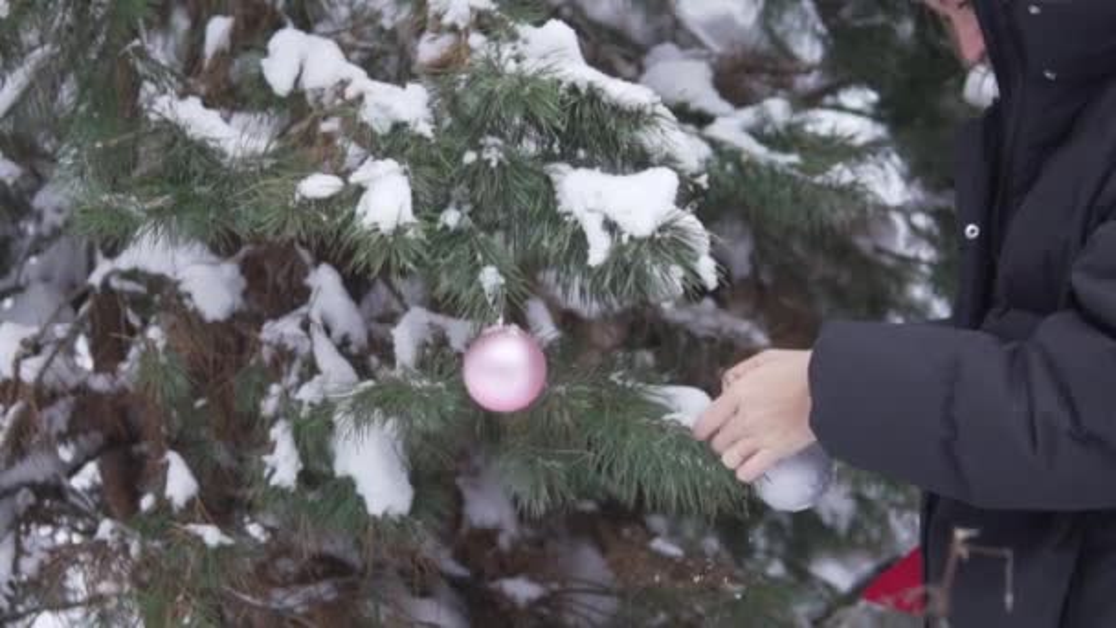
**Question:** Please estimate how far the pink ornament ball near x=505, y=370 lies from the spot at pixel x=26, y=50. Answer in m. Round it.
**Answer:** 0.7 metres

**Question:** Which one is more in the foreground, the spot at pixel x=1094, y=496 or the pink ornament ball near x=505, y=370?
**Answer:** The spot at pixel x=1094, y=496

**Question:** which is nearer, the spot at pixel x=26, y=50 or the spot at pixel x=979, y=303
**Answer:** The spot at pixel x=979, y=303

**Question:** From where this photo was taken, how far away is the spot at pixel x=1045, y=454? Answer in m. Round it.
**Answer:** 1.4 metres

